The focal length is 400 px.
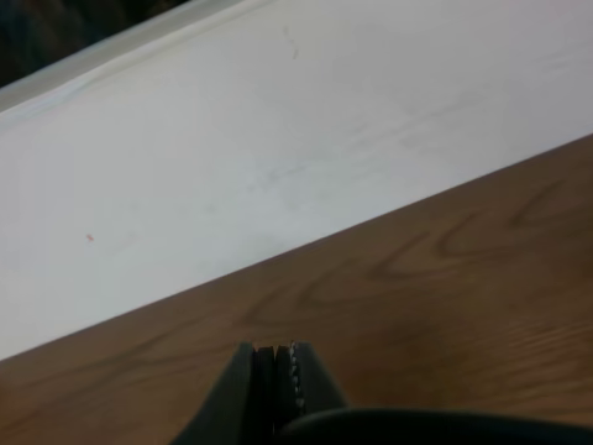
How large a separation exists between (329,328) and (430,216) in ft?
0.758

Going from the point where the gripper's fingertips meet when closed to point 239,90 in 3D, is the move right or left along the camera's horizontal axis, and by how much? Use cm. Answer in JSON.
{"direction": "left", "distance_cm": 6.2}

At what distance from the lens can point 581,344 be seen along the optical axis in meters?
0.430

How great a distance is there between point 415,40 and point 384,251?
0.282 m

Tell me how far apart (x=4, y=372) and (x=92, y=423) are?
249mm

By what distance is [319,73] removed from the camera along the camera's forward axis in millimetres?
477

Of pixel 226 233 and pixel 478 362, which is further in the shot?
pixel 226 233

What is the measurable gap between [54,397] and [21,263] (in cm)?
20.9

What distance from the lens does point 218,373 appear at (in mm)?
531

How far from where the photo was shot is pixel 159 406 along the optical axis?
522 mm

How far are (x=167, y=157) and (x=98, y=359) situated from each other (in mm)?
349

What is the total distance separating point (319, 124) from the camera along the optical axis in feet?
1.705

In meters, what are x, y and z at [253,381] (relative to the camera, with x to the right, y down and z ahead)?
(-0.008, 0.031, 0.078)

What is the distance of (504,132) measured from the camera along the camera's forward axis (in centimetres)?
59.1

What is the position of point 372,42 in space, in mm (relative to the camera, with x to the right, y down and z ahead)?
(87, -208, 468)

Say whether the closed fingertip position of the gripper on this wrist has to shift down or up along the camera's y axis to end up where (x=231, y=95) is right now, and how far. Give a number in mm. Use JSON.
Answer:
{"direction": "up", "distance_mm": 184}

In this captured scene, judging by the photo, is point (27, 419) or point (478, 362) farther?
point (27, 419)

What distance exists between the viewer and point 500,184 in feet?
2.016

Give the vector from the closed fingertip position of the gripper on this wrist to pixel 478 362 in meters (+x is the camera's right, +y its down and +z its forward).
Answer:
(0.204, 0.119, 0.351)

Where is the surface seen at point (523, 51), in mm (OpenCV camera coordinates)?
(283, -215, 515)

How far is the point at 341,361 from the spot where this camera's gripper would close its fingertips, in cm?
42.6

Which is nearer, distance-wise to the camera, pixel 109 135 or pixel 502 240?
pixel 109 135

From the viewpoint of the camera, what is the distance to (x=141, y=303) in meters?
0.658

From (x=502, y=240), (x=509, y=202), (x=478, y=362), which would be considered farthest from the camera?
(x=509, y=202)

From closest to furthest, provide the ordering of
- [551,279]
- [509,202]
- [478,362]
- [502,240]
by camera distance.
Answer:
[478,362], [551,279], [502,240], [509,202]

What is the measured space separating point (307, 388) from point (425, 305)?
47.7cm

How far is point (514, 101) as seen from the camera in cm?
56.0
